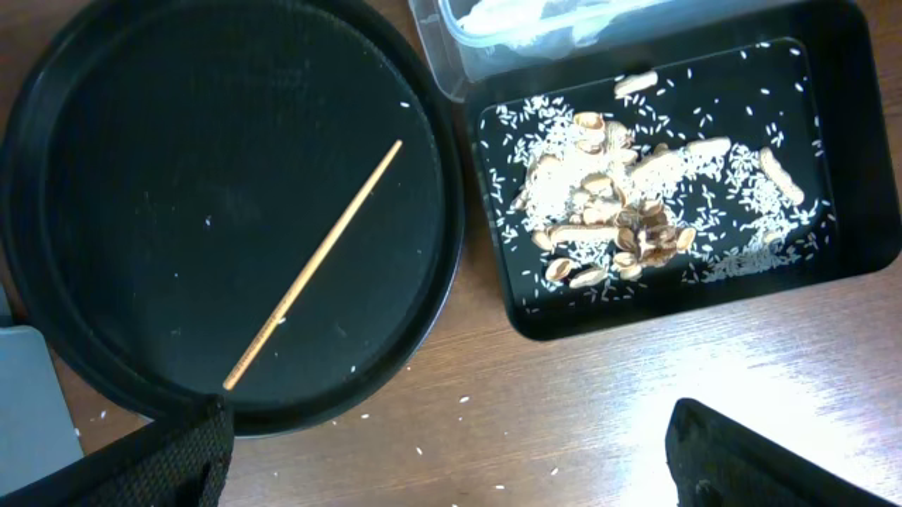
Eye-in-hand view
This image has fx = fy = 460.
**Question:** Would you say the black tray seen at (832, 113) is less than 30 inches from the gripper's fingertips? Reply YES or NO.
**Answer:** YES

